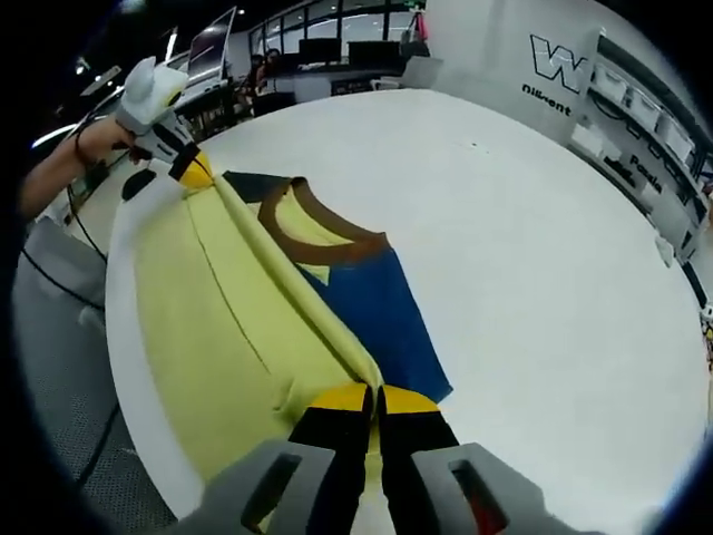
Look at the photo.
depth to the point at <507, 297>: 159 millimeters
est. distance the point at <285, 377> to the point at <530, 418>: 156 millimeters
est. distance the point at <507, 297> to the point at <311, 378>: 150 millimeters
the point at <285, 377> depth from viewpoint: 118 millimeters
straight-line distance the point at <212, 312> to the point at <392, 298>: 127 millimeters
